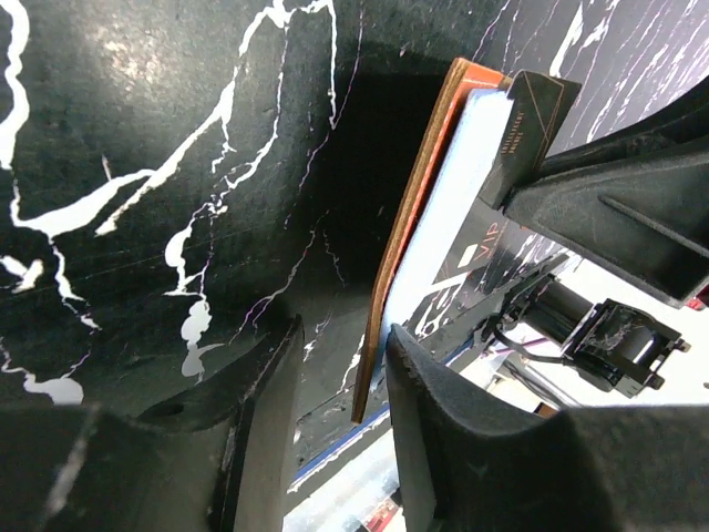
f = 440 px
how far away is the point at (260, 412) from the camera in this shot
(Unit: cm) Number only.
8.3
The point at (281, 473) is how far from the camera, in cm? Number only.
11.2
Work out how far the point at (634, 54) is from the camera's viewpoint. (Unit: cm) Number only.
26.6
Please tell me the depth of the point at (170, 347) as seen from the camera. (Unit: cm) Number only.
11.0
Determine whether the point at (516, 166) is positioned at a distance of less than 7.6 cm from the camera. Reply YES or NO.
NO
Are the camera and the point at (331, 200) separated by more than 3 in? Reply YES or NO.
YES
